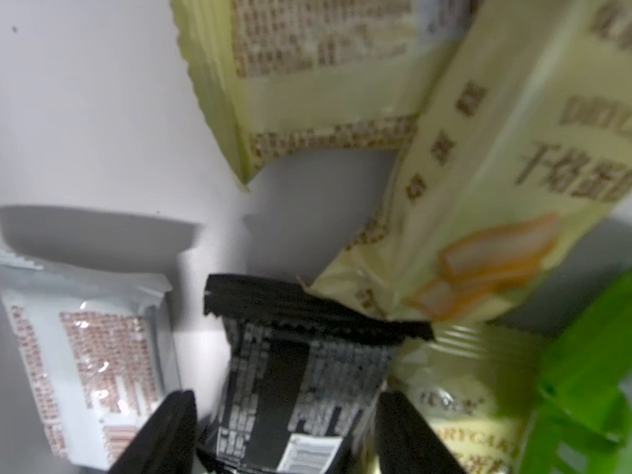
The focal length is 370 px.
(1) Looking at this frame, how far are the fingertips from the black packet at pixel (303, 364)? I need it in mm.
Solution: 17 mm
